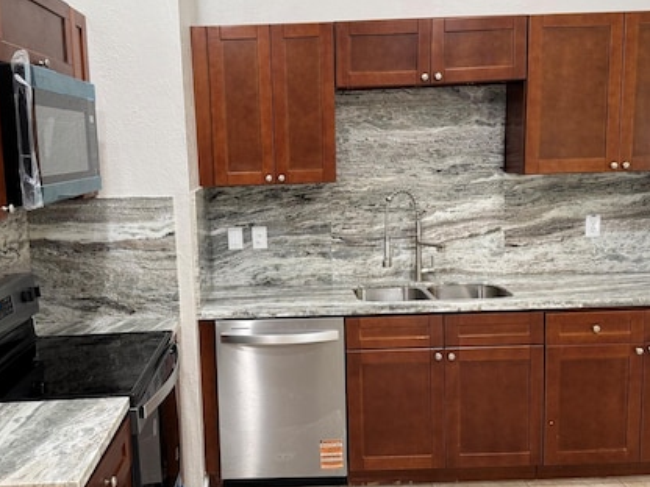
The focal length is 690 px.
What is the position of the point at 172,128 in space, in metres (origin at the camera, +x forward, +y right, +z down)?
(2.90, -0.65, -0.49)

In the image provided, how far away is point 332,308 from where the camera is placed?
3.13 metres

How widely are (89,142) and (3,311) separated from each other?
27.2 inches

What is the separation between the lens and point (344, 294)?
3.43 m

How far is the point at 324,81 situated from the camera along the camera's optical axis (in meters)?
3.21

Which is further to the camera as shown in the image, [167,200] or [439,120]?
[439,120]

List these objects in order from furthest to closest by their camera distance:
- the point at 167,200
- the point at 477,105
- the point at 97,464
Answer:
the point at 477,105, the point at 167,200, the point at 97,464

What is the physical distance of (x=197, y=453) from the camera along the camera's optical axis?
3.07m

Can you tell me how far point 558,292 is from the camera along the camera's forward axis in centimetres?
333

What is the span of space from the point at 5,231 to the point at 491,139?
7.90 ft

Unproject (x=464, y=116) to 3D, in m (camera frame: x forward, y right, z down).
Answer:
(3.63, 0.72, -0.66)

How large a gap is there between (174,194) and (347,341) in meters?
1.02

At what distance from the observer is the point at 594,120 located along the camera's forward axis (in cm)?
333

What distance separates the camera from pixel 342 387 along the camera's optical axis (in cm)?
316

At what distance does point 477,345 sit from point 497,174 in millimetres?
992

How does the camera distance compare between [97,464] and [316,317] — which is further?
[316,317]

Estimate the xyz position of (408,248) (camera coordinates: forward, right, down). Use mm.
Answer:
(3716, 444, 29)

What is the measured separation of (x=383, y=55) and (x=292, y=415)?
1726 millimetres

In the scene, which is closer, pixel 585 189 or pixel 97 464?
pixel 97 464

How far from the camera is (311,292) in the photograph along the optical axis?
346 cm

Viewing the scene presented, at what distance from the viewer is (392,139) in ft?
11.9

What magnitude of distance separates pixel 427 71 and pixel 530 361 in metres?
1.42

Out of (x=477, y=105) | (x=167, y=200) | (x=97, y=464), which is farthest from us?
(x=477, y=105)
